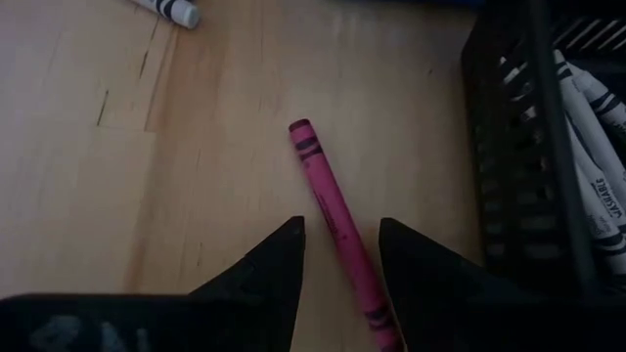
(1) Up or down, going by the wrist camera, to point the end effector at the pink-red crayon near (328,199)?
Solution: Up, in the camera frame.
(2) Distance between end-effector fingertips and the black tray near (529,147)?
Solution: 6.0 cm in a straight line.
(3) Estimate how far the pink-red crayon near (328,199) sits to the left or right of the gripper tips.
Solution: 0.6 cm to the left, more or less.
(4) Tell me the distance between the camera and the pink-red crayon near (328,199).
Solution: Roughly 10.8 cm.
